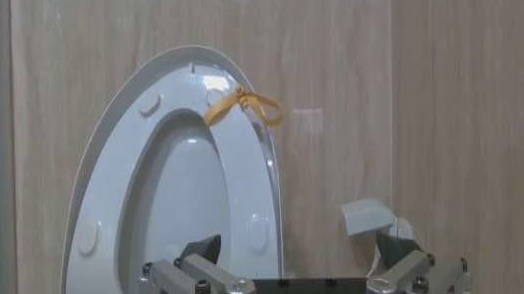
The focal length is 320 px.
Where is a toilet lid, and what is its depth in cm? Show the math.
Pixel: (166, 180)
Endpoints: (70, 211), (279, 203)
Apparent span = √((279 − 70)² + (211 − 203)²) = 209 px
Actual span ≈ 38.8 cm
Distance from the camera = focal length × actual span ÷ apparent span = 320 × 38.8 ÷ 209 = 59.4 cm
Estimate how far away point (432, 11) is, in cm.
64.0
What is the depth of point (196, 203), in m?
0.634
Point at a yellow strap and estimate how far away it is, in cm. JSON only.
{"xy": [246, 99], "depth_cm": 61.3}
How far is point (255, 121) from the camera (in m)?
0.613
